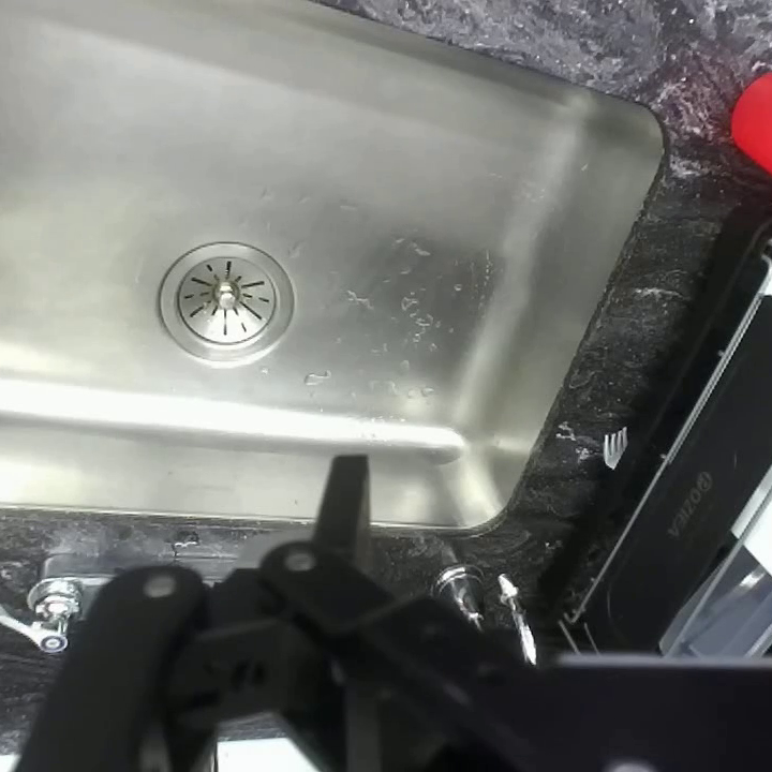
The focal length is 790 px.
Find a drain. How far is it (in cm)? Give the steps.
Pixel: (225, 301)
Edge pixels: (181, 257), (270, 345)
Span in the image = sqrt((270 - 181)^2 + (345 - 257)^2) = 125 px
Actual span ≈ 11.3 cm
Depth = focal length * actual span / span in the image = 790 * 11.3 / 125 = 71.4 cm
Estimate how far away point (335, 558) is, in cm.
11.7
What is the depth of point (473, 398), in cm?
83.0
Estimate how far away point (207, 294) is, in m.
0.695
